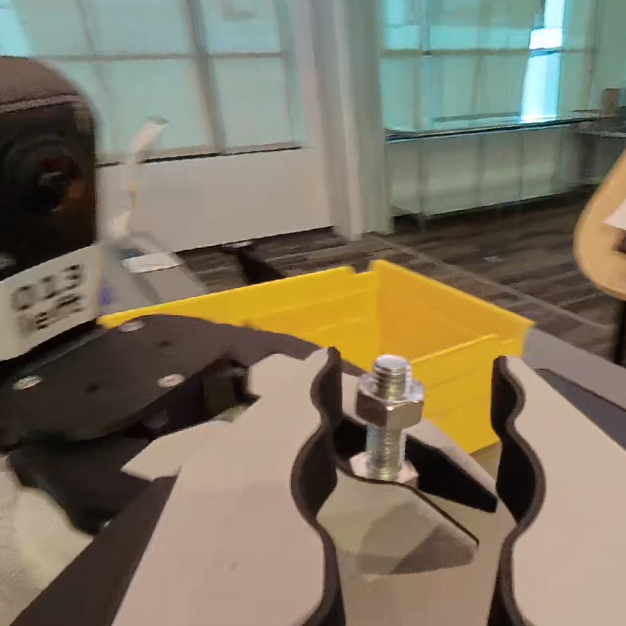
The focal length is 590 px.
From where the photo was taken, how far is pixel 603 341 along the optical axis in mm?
3104

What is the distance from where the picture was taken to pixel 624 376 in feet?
1.717

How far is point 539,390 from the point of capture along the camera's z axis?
0.358ft

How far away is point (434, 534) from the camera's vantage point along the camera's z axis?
0.133m

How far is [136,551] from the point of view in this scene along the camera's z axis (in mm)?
81

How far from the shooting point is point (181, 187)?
17.519 feet

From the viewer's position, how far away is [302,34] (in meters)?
5.438

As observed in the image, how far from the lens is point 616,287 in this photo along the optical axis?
0.305 metres

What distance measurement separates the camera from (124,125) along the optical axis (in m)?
5.136
